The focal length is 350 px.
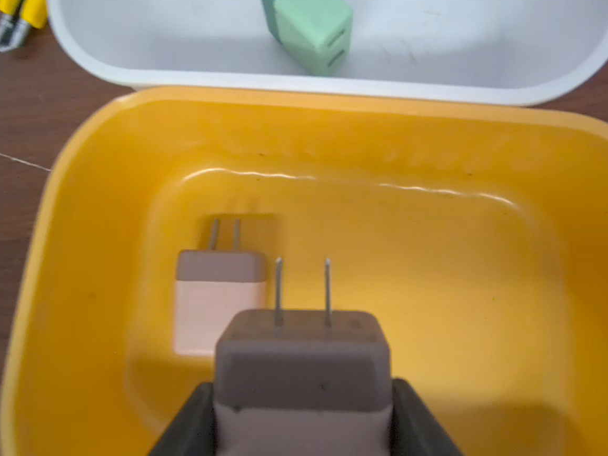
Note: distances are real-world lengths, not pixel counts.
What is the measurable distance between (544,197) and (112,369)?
236mm

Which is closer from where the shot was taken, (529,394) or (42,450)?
(42,450)

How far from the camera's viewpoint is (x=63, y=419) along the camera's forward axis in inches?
5.88

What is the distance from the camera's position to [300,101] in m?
0.142

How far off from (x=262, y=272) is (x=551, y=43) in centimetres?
17.3

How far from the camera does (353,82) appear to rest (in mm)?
140

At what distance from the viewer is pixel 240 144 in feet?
0.598

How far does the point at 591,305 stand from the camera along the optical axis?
17.8cm

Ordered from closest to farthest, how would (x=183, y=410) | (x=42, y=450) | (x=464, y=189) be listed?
1. (x=183, y=410)
2. (x=42, y=450)
3. (x=464, y=189)

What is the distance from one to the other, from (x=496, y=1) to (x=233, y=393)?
0.791ft

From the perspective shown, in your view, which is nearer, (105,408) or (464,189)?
(105,408)

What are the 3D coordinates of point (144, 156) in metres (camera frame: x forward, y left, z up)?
(0.172, 0.080, 0.034)

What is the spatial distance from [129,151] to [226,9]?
121mm

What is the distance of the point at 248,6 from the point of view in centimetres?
22.1

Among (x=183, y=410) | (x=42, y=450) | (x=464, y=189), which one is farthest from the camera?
(x=464, y=189)

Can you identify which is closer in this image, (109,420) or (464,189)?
(109,420)

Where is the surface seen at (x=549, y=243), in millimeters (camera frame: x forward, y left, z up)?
(193, -129, -6)

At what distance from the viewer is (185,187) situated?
0.668ft

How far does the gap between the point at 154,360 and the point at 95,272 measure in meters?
0.058

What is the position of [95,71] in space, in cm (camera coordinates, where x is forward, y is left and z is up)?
(15.3, 9.6, 6.7)

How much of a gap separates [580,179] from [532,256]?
0.151 feet

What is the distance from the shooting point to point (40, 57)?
0.775 ft

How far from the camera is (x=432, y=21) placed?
218 millimetres
